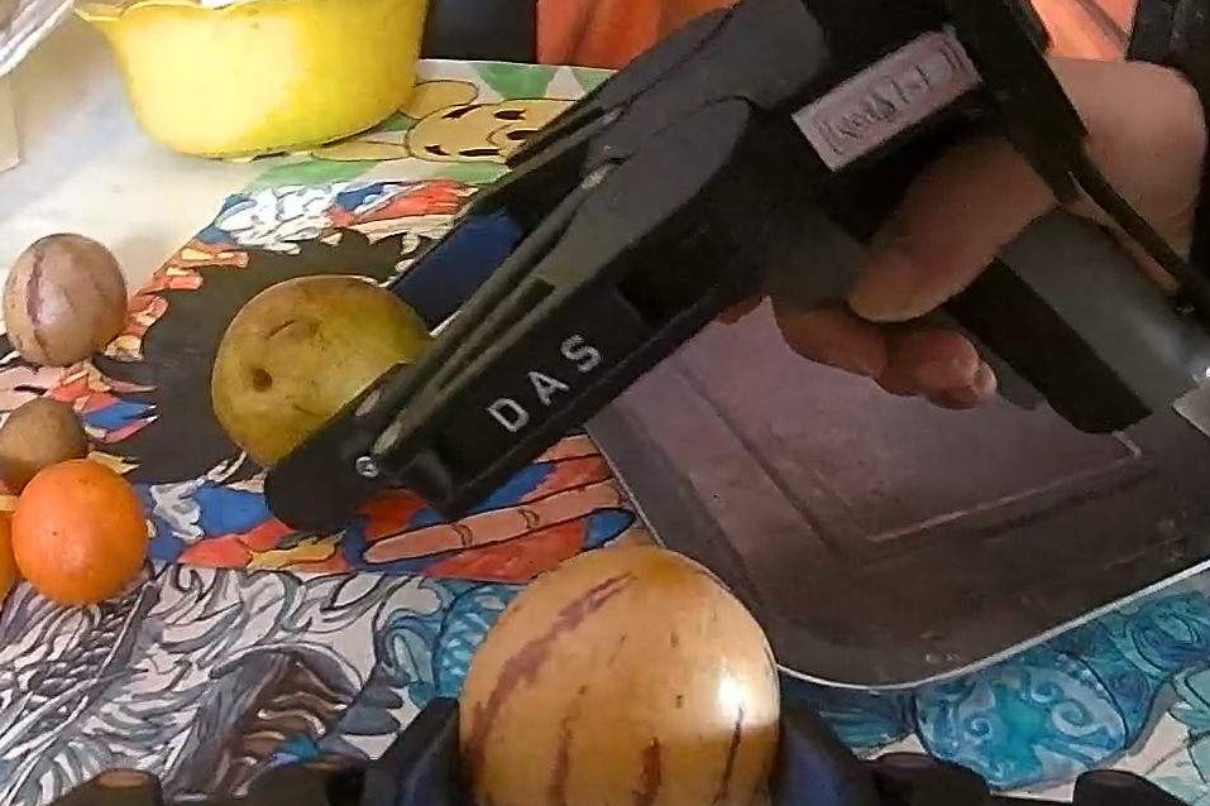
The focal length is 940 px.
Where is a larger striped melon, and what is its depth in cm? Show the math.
Pixel: (618, 704)
Edge pixels: (460, 724), (778, 691)
Size in pixels = sqrt((778 - 460)^2 + (724 - 691)^2) = 320 px
True size: about 4.5 cm
Distance = focal length * true size / size in pixels = 940 * 4.5 / 320 = 13.2 cm
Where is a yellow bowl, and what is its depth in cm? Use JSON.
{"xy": [267, 71], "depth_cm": 41.0}
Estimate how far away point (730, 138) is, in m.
0.137
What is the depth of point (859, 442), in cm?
25.2
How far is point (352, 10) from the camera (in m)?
0.404
